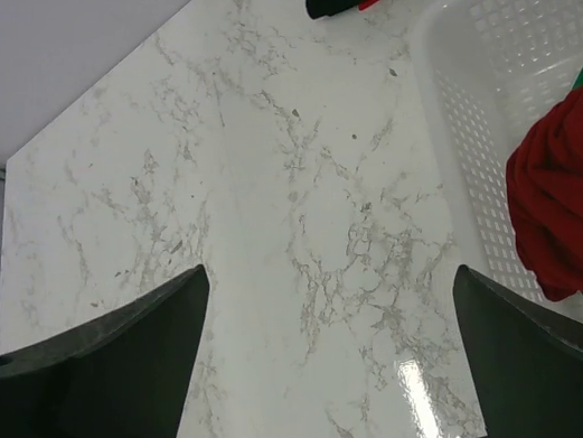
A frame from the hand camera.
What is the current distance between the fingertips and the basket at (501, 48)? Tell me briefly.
The basket is 32 cm away.
